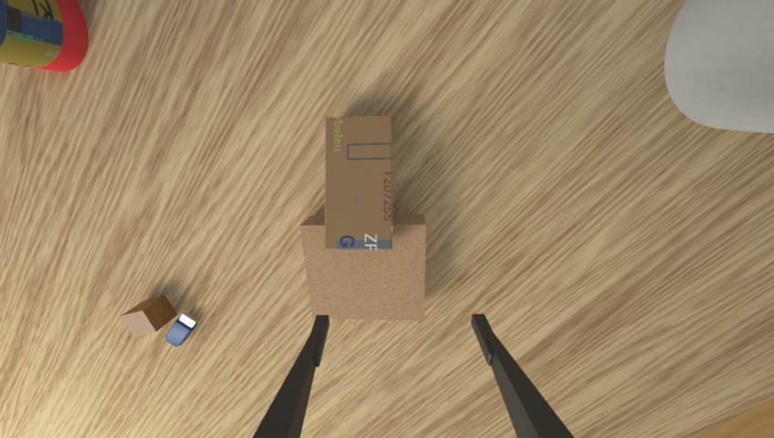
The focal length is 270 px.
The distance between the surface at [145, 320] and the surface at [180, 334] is 3.3cm.
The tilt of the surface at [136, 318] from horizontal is 1 degree.
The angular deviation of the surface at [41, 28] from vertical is 0 degrees.
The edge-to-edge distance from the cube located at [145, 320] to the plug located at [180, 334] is 0.4cm.
